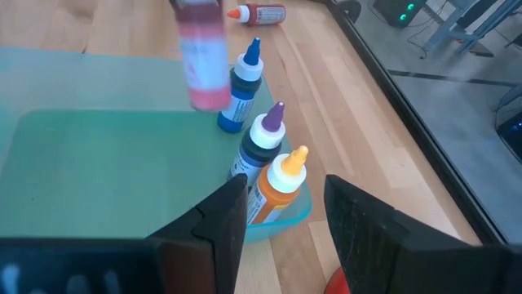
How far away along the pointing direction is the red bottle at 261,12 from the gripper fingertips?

42.6 cm

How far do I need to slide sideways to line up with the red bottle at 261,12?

1.0 cm to the left

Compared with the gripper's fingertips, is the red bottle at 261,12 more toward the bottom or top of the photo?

top

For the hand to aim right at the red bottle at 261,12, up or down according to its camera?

up

